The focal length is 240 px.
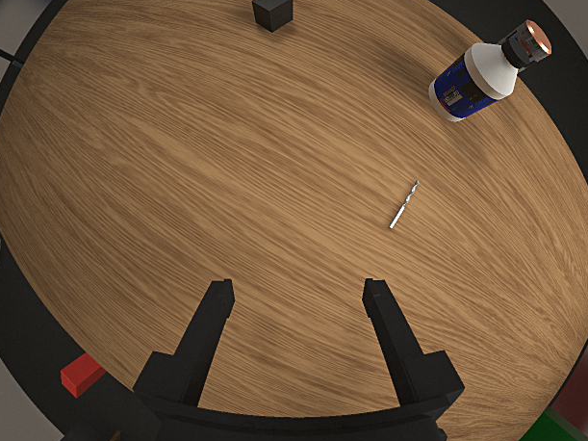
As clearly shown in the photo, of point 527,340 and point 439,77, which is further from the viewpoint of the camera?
point 527,340

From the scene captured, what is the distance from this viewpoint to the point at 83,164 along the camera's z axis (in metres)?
0.25

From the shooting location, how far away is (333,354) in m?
0.26

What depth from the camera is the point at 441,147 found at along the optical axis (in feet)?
0.82

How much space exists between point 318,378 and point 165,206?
287 millimetres

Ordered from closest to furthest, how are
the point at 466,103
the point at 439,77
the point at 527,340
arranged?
the point at 466,103 < the point at 439,77 < the point at 527,340

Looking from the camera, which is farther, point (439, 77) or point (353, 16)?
point (353, 16)

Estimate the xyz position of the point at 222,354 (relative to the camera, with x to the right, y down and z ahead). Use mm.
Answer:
(-91, 169, 259)

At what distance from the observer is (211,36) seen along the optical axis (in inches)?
9.57

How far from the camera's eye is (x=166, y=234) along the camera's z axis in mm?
253

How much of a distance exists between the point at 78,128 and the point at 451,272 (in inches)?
22.98

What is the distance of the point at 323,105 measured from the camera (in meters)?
0.25

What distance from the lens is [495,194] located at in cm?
25.2

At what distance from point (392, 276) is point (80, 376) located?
1313 mm

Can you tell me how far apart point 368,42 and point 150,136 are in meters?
0.31

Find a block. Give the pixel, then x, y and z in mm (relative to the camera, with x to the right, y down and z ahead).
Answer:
[272,10], at (-26, -247, 202)

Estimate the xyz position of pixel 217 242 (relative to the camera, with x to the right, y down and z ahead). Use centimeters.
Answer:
(-8.4, 2.4, 25.4)

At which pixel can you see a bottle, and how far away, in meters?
[477,79], 0.158 meters

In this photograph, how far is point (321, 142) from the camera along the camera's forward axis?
250mm
